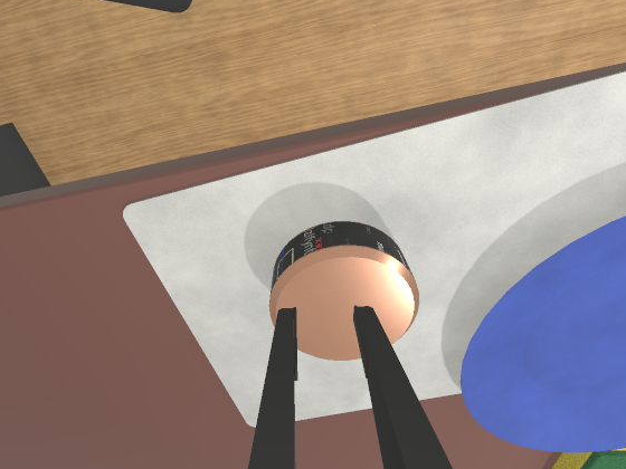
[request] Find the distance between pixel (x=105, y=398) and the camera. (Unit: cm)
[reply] 28.3 cm
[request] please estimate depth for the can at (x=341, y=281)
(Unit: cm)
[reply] 18.1 cm
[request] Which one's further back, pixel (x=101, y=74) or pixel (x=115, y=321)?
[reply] pixel (x=101, y=74)
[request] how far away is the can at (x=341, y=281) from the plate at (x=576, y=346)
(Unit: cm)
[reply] 20.0 cm
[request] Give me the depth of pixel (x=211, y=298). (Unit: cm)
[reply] 23.0 cm
